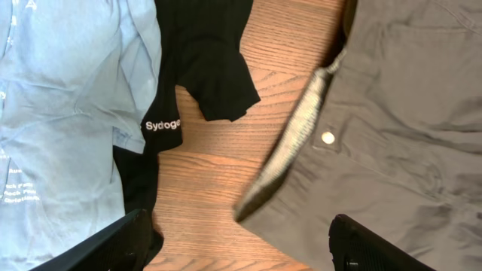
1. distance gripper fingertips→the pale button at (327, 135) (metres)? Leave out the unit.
0.285
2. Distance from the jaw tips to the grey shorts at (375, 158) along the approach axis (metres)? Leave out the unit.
0.243
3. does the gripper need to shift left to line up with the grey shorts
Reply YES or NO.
NO
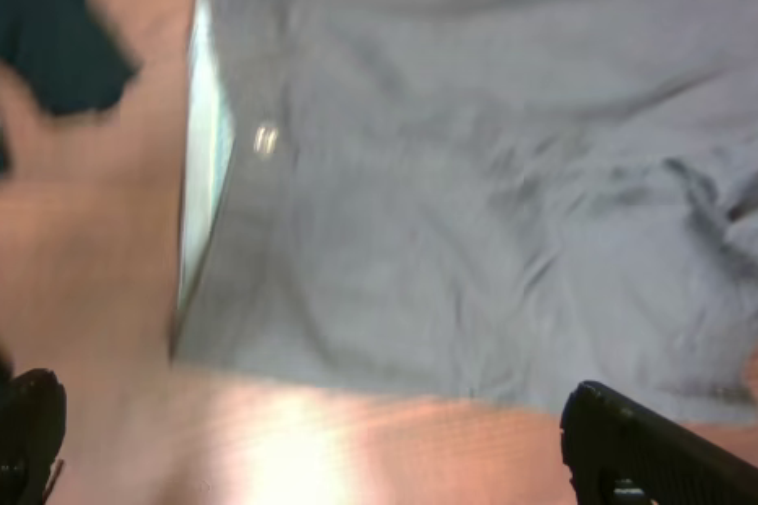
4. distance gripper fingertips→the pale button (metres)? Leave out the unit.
0.319
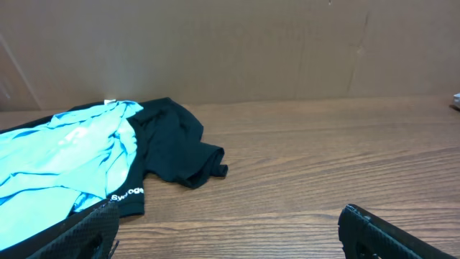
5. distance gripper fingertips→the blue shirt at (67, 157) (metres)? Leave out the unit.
0.370
